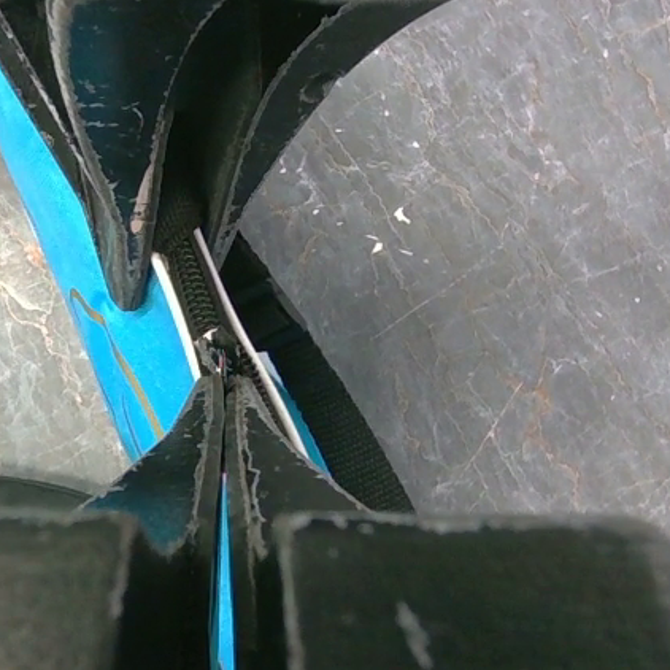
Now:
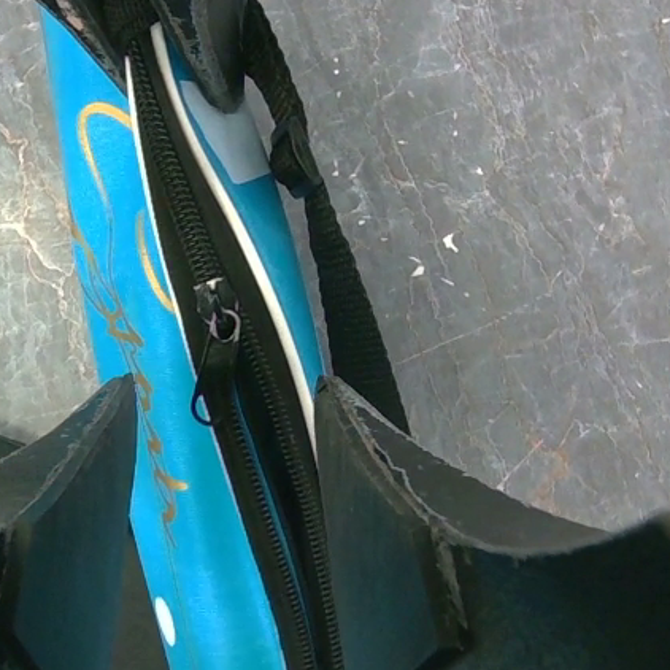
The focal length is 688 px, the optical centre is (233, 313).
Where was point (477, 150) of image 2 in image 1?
[409, 125]
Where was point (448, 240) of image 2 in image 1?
[399, 213]
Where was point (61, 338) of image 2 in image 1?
[53, 374]
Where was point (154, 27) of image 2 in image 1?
moved
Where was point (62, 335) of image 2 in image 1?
[53, 371]
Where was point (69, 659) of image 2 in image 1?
on the gripper
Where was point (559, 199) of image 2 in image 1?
[493, 157]
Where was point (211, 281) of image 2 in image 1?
moved
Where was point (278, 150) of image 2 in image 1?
moved
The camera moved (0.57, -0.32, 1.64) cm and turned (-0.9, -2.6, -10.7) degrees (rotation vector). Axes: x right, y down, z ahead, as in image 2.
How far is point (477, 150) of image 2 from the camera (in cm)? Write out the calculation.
Same point in image 1: (409, 125)
Lens distortion: small
Without the rotation = (409, 125) rotated by (0.9, 2.6, 10.7) degrees = (477, 150)
Disparity in x = 477 - 477 = 0 px, too small to triangulate
Estimated depth ~ 39.7 cm
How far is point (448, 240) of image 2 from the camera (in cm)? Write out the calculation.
Same point in image 1: (399, 213)
Lens distortion: small
Without the rotation = (399, 213) rotated by (0.9, 2.6, 10.7) degrees = (450, 237)
Disparity in y = 237 - 240 = -3 px, too small to triangulate
Estimated depth ~ 39.0 cm
